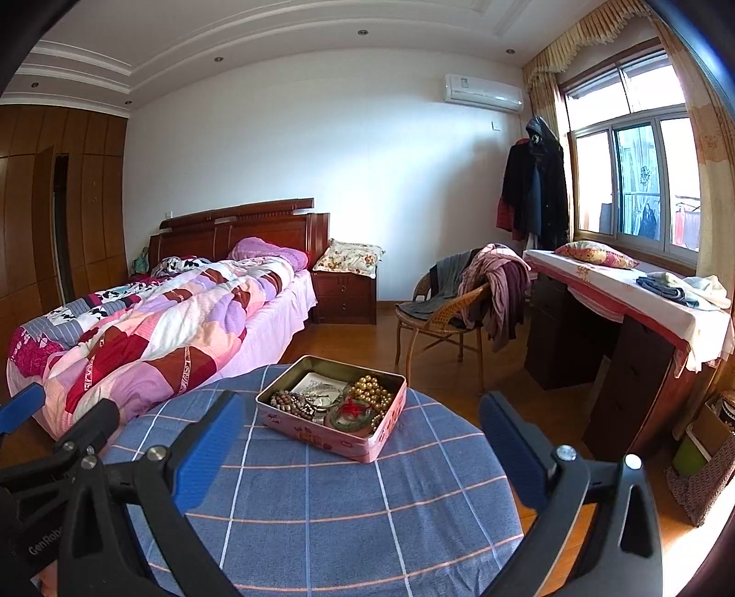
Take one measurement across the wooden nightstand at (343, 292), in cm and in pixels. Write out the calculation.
Actual size ≈ 42.0 cm
Endpoints: (343, 323), (344, 273)
Apparent size = √((344 − 343)² + (323 − 273)²) = 50 px
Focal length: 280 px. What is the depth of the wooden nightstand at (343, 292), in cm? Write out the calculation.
Depth = focal length × actual size / apparent size = 280 × 42.0 / 50 = 235.2 cm
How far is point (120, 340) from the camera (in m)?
0.74
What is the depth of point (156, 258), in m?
2.43
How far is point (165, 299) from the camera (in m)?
1.12
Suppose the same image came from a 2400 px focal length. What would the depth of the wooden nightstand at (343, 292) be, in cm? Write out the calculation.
Depth = focal length × actual size / apparent size = 2400 × 42.0 / 50 = 2016.0 cm
